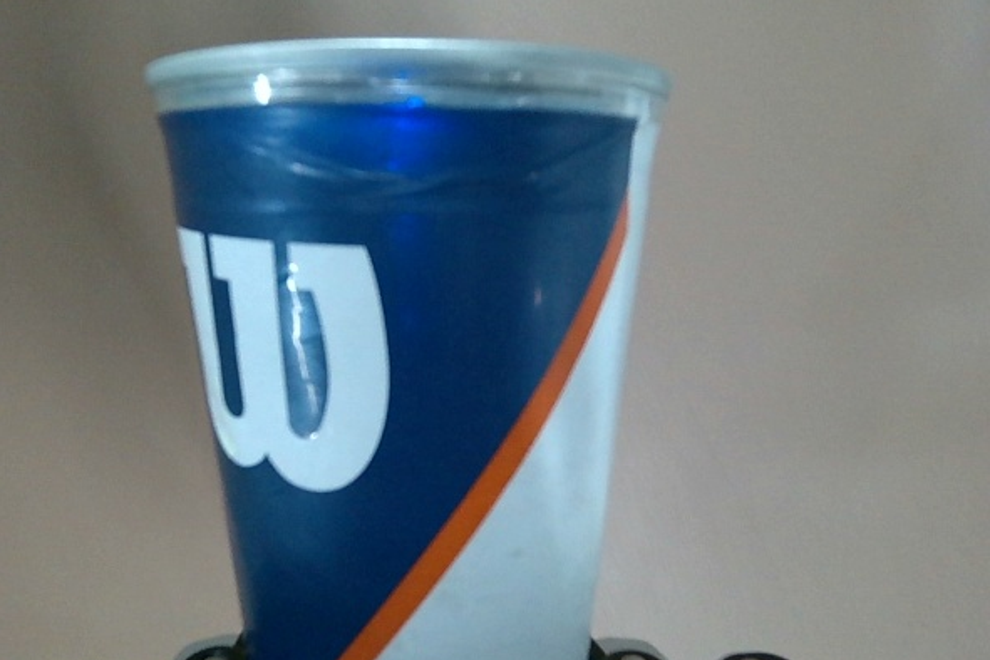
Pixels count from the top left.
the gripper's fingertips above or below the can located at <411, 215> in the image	below
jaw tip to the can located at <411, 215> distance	11.6 cm
